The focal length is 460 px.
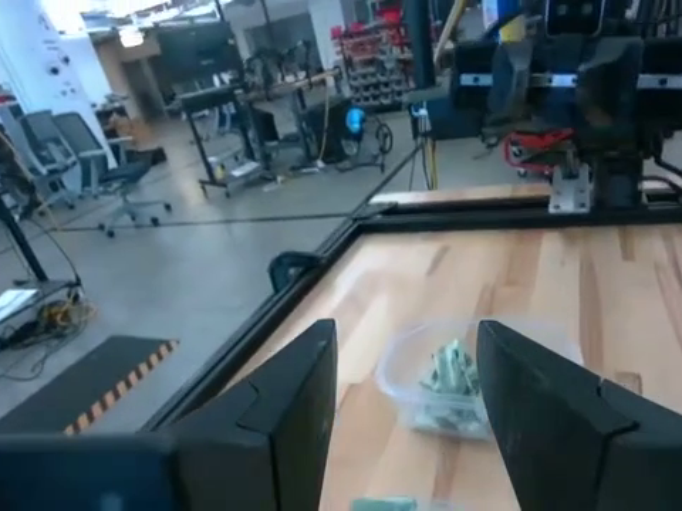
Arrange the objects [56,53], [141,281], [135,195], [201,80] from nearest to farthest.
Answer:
1. [141,281]
2. [201,80]
3. [56,53]
4. [135,195]

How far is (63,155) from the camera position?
4.296 metres

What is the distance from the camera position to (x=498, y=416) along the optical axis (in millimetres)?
91

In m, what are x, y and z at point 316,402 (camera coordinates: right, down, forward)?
(-0.004, 0.026, 0.082)

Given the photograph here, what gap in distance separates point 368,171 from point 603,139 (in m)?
3.528

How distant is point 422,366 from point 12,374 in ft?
8.330

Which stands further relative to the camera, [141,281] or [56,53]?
[56,53]

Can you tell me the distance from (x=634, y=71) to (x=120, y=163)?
16.380 feet

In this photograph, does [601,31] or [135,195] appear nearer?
[601,31]

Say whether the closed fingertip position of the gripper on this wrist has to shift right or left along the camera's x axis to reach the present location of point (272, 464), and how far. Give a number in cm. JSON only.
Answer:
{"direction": "left", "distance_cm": 2.5}

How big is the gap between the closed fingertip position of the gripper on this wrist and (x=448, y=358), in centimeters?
28.3

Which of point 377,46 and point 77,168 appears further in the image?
point 77,168

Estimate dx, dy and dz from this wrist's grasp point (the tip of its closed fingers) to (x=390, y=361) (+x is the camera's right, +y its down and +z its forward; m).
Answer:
(0.030, 0.079, 0.319)

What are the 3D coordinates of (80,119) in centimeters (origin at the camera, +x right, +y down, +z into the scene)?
(-233.2, -121.6, 424.1)

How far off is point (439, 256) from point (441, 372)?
0.249 metres

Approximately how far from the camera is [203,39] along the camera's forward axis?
372.2 cm

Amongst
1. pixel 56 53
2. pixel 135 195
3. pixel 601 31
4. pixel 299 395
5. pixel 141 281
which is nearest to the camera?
pixel 299 395

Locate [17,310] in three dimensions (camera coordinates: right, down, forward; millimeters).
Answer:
(-1800, 306, 2646)

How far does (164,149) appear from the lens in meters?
5.032

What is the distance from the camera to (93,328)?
252.3 cm

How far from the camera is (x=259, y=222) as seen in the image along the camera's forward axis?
3491 millimetres

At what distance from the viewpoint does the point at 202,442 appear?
4.1 centimetres

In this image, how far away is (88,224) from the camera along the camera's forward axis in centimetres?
440.7

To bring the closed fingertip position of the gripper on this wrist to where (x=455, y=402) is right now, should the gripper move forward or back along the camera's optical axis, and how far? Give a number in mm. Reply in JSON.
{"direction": "forward", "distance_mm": 225}

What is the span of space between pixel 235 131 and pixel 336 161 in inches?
39.24

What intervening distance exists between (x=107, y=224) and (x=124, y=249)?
0.690 m

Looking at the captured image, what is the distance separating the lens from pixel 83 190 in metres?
4.283
